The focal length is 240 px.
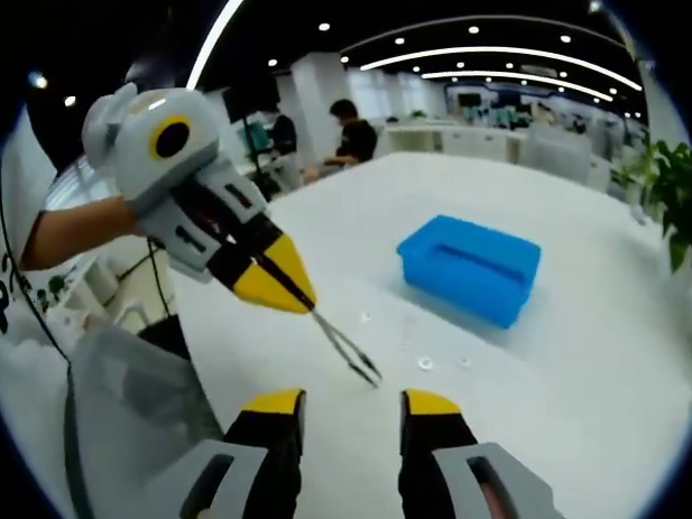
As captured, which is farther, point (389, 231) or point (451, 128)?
point (451, 128)

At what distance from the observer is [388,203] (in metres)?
0.558

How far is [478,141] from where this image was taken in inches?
76.55

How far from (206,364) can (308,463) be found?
0.192 m

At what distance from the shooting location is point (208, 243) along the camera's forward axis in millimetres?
126

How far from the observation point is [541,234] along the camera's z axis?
1.115 ft

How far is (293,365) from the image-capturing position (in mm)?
239

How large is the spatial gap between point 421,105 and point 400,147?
2937mm

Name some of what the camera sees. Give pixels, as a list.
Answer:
- tweezers (342, 344)

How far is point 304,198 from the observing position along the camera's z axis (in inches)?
28.49

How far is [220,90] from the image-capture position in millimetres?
2893

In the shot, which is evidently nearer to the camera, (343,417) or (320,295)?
(343,417)

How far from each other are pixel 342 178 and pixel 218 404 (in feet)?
2.609

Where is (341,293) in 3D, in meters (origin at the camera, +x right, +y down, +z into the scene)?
(-0.006, 0.046, 0.325)

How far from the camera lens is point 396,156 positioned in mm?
1046

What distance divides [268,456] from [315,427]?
160mm

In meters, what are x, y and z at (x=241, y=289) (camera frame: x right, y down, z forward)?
(-0.060, 0.017, 0.126)

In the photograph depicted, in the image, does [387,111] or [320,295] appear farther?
[387,111]
